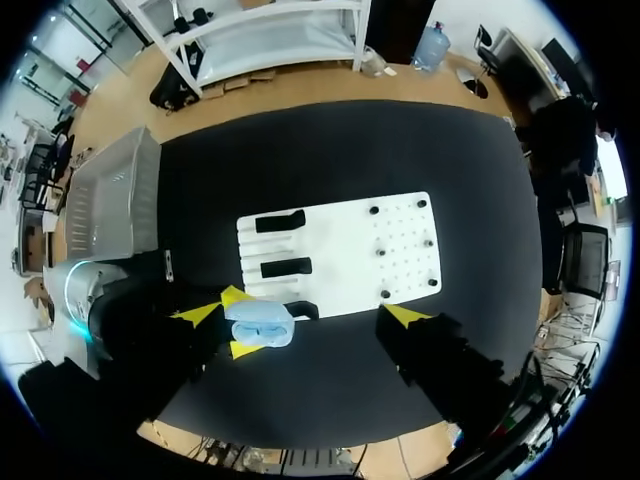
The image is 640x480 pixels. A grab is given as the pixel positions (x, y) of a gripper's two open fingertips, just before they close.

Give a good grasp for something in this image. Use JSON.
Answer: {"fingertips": [[281, 210], [284, 239]]}

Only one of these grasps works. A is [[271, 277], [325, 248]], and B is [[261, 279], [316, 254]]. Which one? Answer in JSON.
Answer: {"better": "B", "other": "slips"}

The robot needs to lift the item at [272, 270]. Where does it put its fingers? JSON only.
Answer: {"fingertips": [[285, 251], [290, 282]]}

